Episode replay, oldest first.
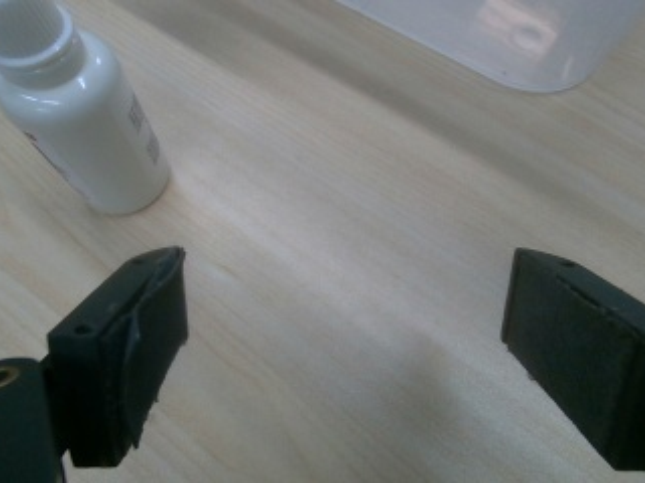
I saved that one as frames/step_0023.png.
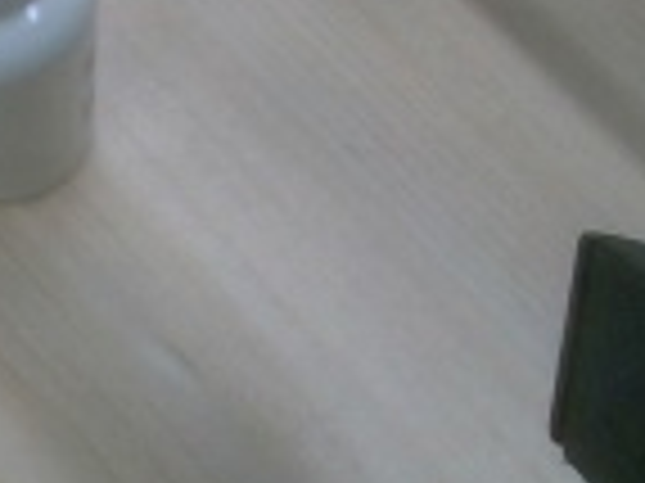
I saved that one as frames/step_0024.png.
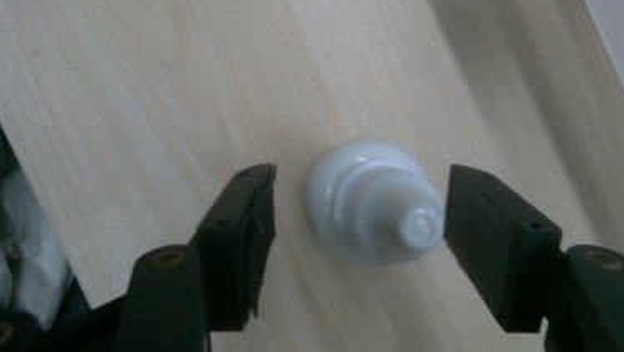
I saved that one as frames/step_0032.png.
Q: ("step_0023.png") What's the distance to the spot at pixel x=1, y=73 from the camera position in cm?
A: 9.4 centimeters
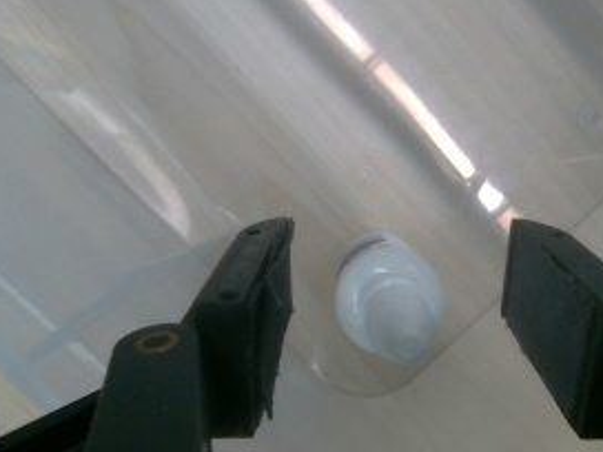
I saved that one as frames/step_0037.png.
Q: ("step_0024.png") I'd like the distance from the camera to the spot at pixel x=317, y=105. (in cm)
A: 17.9 centimeters
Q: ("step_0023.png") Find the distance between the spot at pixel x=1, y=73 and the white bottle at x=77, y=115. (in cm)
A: 1.7 centimeters
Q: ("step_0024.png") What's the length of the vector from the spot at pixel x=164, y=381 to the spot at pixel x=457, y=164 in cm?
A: 6.5 centimeters
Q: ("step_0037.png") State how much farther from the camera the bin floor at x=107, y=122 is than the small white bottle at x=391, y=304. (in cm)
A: 5.8 centimeters
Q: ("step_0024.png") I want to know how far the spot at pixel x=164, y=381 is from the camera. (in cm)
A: 15.9 centimeters
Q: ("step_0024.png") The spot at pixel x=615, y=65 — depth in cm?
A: 19.4 centimeters
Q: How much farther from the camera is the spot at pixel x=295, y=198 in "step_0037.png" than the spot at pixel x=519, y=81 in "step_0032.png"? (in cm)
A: 5.1 centimeters
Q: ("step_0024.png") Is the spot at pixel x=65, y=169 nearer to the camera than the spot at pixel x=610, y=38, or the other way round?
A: the spot at pixel x=65, y=169
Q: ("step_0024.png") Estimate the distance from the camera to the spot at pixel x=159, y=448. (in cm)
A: 15.6 centimeters
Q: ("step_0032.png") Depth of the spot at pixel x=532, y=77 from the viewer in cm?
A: 13.6 centimeters
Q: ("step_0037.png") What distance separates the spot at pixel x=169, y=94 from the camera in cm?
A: 18.5 centimeters
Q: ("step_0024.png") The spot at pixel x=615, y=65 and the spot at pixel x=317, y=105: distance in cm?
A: 5.7 centimeters
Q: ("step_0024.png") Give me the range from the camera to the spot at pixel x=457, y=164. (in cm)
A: 18.2 centimeters
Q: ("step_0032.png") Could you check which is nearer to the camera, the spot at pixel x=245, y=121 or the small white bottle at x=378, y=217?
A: the small white bottle at x=378, y=217
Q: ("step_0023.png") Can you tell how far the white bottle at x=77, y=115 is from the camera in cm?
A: 10.2 centimeters
